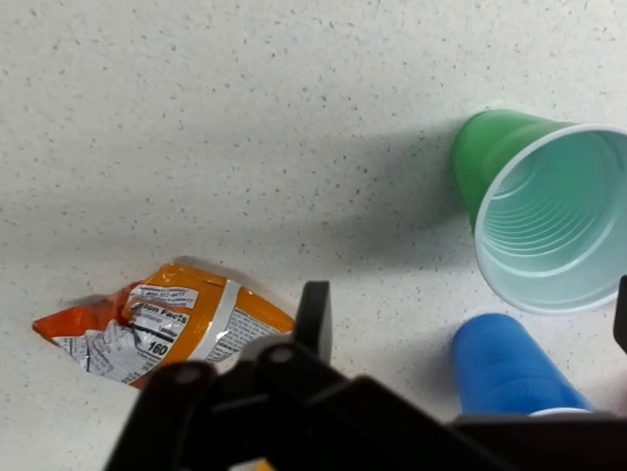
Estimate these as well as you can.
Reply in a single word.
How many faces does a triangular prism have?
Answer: A triangular prism has five faces.
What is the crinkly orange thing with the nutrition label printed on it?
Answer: It is a snack bag.
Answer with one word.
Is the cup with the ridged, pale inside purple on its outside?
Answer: Green
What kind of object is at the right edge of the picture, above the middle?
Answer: Cup
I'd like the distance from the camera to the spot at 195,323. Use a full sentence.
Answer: The distance from the camera to the spot at 195,323 is 12.6 in.
